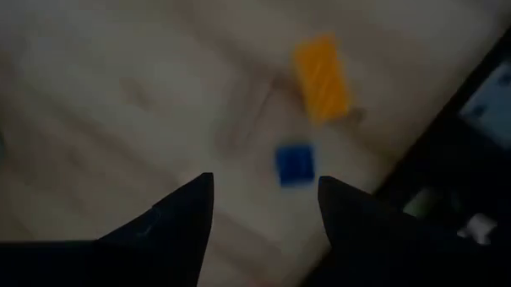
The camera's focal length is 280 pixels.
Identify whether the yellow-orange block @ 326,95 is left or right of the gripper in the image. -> right
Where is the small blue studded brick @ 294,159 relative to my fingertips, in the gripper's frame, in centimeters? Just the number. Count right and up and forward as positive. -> 3.4, -4.8, 12.4
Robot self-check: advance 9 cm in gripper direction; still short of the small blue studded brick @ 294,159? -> Yes.
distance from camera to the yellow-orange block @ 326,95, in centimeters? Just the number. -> 22.8
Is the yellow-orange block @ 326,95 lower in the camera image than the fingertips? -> No.
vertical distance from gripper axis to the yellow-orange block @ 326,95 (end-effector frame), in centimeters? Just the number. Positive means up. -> 0.8
